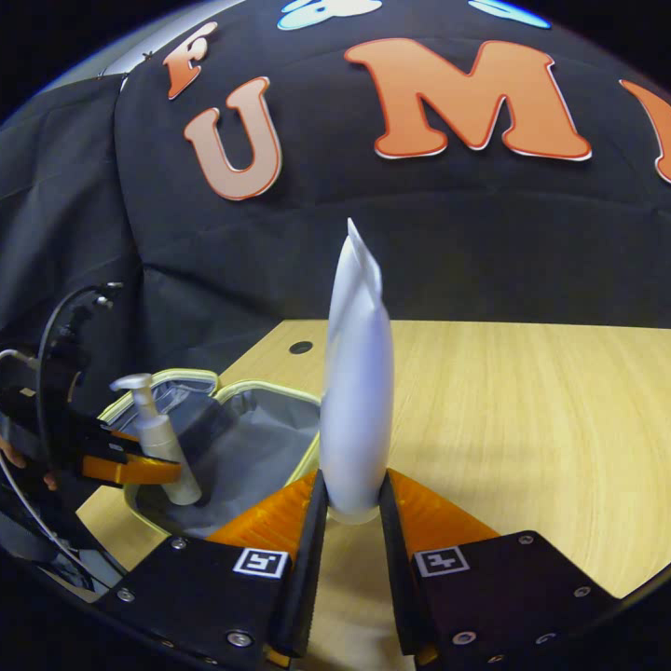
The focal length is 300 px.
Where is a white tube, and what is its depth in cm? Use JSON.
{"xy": [356, 391], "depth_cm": 10.2}
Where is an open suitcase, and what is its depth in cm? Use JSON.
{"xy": [253, 446], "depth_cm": 38.8}
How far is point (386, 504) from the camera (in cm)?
10.7
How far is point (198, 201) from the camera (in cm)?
54.6
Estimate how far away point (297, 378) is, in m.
0.522
